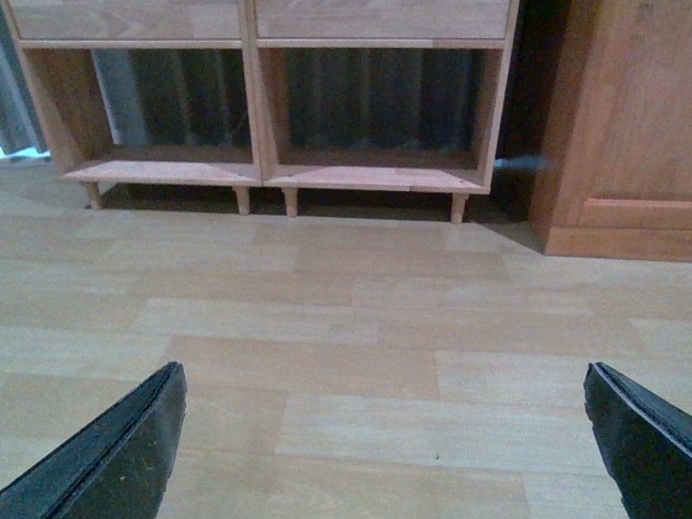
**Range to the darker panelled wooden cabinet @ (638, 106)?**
about 101.2 centimetres

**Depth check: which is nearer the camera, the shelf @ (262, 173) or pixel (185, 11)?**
pixel (185, 11)

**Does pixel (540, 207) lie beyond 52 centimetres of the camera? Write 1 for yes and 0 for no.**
1

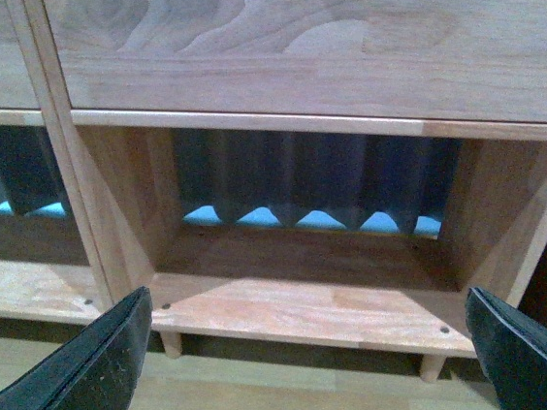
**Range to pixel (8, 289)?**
about 67.1 centimetres

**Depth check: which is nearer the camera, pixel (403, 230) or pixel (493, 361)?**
pixel (493, 361)

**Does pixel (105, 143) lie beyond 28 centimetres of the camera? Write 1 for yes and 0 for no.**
1

